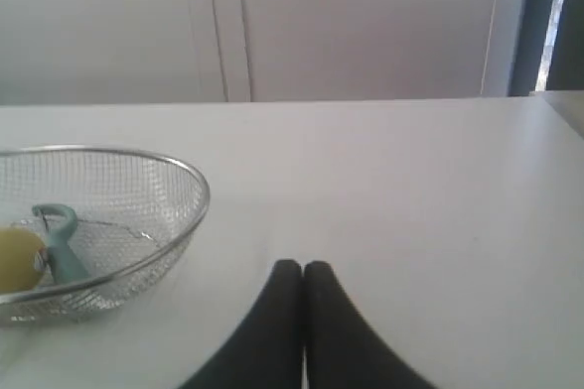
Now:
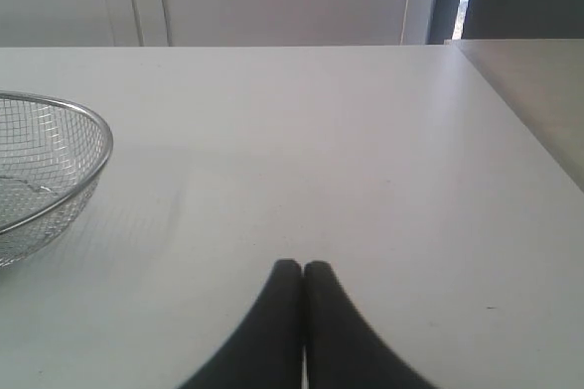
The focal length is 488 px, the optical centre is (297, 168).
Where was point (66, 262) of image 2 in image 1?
[163, 307]
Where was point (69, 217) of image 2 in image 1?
[167, 265]
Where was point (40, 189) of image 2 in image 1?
[141, 235]
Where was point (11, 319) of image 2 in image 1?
[114, 359]
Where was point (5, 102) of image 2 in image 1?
[115, 157]
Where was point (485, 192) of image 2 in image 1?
[582, 252]
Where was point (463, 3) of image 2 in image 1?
[547, 53]
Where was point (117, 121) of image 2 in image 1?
[208, 173]
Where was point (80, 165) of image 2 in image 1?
[178, 214]
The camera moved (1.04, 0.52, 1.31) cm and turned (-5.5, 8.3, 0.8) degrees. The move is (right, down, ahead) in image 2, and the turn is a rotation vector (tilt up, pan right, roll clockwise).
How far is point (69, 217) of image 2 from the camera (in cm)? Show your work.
Same point in image 1: (167, 265)
Lens distortion: small
Without the rotation = (167, 265) rotated by (5.5, -8.3, -0.8) degrees = (91, 223)
Disparity in x = 91 − 69 = 22 px
Pixels from centre = 91 − 297 = -206 px
Depth = (focal length × move right − pixels from centre × move ahead) / disparity = (488 × 1.04 − (-206) × 1.31) / 22 = (507.52 − (-269.86)) / 22 = 777.38 / 22 = 35.3 cm
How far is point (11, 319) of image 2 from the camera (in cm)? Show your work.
Same point in image 1: (114, 359)
Lens distortion: small
Without the rotation = (114, 359) rotated by (5.5, -8.3, -0.8) degrees = (39, 321)
Disparity in x = 39 − 11 = 28 px
Pixels from centre = 39 − 297 = -258 px
Depth = (focal length × move right − pixels from centre × move ahead) / disparity = (488 × 1.04 − (-258) × 1.31) / 28 = (507.52 − (-337.98)) / 28 = 845.5 / 28 = 30.2 cm
